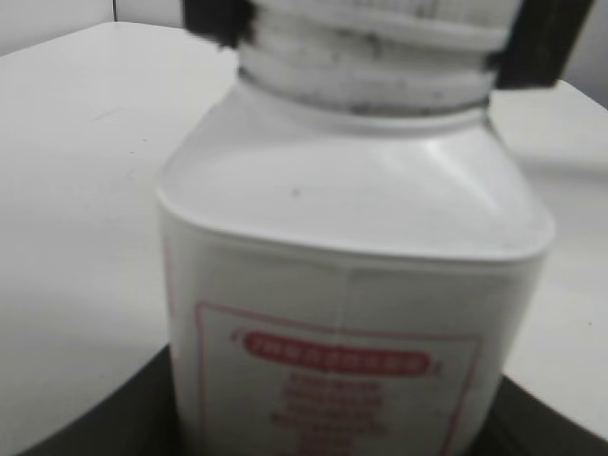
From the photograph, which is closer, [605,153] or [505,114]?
[605,153]

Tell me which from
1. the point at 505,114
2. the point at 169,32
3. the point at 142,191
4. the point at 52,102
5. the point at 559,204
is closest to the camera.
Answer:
the point at 142,191

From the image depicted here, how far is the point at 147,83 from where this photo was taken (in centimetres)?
40.0

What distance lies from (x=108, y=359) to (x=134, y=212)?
0.09 metres

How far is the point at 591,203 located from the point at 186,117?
27.9cm

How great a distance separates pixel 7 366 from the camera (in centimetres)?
14.6

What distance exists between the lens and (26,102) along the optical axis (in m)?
0.34

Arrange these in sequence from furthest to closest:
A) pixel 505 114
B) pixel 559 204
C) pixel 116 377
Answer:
1. pixel 505 114
2. pixel 559 204
3. pixel 116 377

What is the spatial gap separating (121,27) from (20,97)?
268mm

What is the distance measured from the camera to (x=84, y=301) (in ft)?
0.57

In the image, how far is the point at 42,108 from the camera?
1.079 ft

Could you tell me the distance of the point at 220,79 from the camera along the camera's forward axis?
1.421 feet

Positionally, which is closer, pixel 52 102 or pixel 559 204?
pixel 559 204

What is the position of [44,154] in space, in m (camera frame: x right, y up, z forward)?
(-0.150, 0.033, 0.271)

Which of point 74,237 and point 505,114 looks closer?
point 74,237

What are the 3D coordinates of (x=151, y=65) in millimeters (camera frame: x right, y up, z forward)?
(-145, 140, 447)

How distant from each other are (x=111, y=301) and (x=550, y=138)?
1.197ft

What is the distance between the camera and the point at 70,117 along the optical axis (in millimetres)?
321

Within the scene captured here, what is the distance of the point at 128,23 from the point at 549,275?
1.855 feet

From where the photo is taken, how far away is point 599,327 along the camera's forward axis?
0.20 metres

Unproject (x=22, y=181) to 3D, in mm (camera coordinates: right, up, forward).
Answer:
(-145, 16, 243)

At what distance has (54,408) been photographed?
13.6cm
